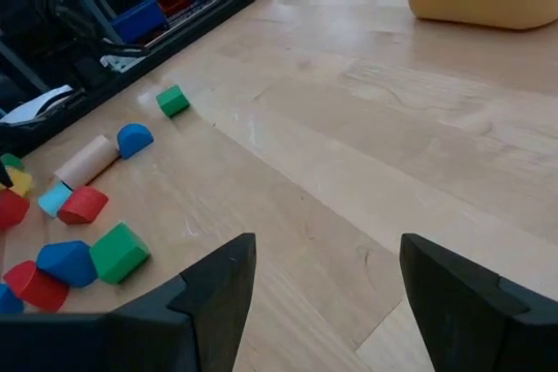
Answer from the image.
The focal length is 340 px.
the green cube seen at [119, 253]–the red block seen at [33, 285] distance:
6 centimeters
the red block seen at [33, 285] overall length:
4 centimeters
